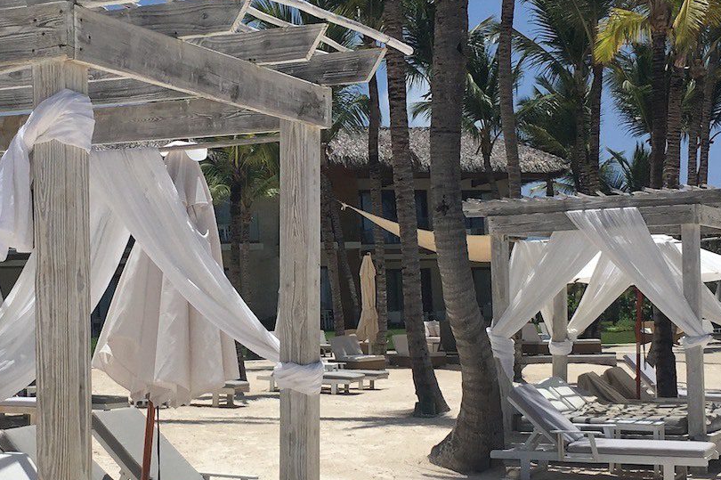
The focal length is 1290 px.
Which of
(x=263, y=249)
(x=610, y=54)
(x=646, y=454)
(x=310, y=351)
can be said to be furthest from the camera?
(x=263, y=249)

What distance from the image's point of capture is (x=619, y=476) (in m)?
11.6

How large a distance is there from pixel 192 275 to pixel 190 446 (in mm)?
7883

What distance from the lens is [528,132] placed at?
37.8 meters

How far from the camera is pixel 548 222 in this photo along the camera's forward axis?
13.1m

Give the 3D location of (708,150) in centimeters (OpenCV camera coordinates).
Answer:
(791, -202, 3051)

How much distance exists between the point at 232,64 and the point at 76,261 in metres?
1.46

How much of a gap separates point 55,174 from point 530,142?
35.0m

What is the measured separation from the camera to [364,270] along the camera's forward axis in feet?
83.7

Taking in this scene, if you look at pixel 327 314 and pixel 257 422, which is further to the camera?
pixel 327 314

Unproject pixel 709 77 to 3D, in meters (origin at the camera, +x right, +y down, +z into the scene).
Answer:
(7.49, -3.51, 28.87)

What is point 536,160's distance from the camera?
3756 centimetres

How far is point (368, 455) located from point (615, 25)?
27.3 feet

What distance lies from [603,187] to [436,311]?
7125 mm

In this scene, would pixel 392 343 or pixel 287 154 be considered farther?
pixel 392 343

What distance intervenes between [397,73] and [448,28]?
5.30 m

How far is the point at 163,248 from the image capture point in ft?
18.0

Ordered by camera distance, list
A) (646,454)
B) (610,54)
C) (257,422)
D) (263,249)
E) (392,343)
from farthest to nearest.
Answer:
(263,249)
(392,343)
(610,54)
(257,422)
(646,454)

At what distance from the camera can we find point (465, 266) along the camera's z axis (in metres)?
11.6

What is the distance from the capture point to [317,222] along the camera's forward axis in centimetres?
598

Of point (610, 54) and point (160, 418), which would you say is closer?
point (160, 418)

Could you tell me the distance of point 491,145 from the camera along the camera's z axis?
3493 cm

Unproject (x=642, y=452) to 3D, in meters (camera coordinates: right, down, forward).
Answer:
(2.35, 1.79, 11.06)
